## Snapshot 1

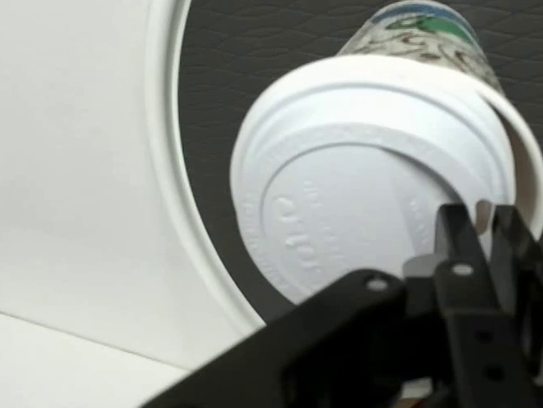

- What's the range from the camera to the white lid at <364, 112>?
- 0.156m
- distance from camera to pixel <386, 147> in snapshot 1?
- 0.156m
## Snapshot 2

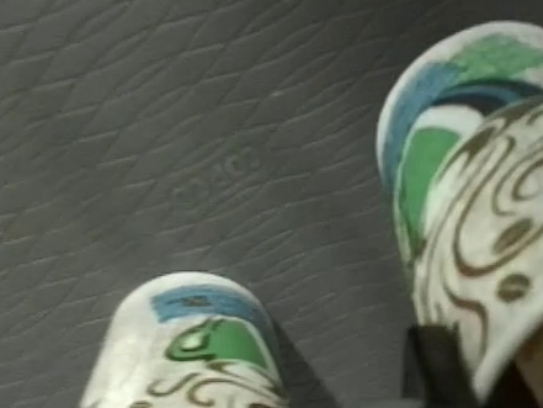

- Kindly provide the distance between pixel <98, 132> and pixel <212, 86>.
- 0.041m
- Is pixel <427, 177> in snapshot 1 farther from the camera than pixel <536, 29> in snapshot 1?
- No
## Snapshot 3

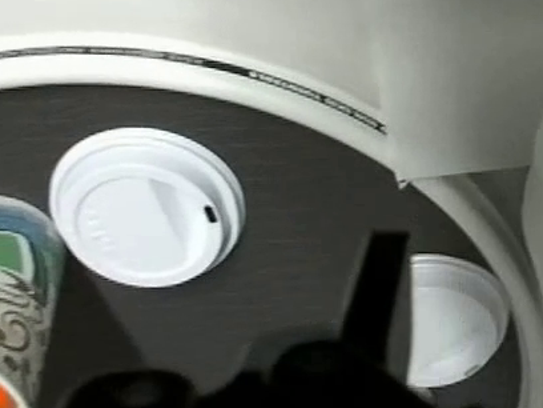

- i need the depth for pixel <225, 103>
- 0.473m
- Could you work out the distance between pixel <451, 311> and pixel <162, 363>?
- 0.169m
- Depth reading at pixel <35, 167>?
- 0.508m
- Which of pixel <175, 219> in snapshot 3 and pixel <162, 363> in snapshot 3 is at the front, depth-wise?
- Pixel <175, 219> in snapshot 3
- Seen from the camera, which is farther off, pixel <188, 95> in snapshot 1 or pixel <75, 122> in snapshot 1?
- Pixel <75, 122> in snapshot 1
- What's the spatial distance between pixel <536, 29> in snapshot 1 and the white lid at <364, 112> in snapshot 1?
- 0.134m
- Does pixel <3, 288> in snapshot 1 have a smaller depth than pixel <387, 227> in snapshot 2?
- No
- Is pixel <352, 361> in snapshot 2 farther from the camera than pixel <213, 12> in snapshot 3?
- No
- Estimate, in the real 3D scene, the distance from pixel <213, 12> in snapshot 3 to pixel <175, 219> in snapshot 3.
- 0.103m
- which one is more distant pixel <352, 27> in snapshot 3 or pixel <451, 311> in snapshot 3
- Pixel <451, 311> in snapshot 3
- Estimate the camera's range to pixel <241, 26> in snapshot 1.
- 0.301m
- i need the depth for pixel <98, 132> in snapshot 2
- 0.298m
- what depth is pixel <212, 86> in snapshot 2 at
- 0.292m
